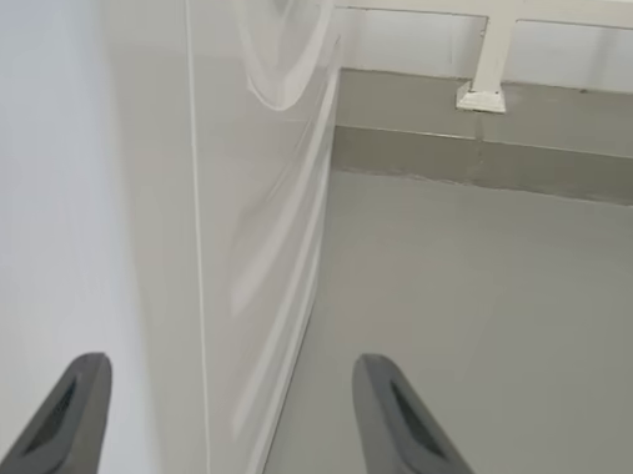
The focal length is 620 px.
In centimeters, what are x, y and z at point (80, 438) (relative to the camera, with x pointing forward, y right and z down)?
(8.0, -3.3, 2.8)

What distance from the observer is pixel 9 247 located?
0.167 m

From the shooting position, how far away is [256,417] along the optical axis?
0.425 metres

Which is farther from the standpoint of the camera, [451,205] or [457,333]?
[451,205]

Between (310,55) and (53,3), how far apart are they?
11.59 inches

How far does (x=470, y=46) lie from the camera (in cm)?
116.0

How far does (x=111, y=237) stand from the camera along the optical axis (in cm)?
16.0

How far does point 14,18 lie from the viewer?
0.433ft

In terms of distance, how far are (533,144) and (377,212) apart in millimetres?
260

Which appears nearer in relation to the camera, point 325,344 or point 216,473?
point 216,473

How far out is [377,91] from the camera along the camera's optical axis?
1159 millimetres

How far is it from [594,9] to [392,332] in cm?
63.3

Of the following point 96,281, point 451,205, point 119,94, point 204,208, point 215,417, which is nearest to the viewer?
point 119,94

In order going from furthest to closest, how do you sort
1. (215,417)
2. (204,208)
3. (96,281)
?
(215,417) > (204,208) > (96,281)

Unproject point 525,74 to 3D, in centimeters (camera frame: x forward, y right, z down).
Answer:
(122.7, 36.7, -28.8)

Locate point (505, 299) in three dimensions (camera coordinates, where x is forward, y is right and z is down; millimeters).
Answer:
(791, 226, 79)

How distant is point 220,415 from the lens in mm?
295

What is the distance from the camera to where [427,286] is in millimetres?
804

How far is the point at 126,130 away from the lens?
149 millimetres

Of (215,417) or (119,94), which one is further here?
(215,417)

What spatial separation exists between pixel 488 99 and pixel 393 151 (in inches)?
7.50

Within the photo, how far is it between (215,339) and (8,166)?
0.131m

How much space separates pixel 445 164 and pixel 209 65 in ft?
2.813
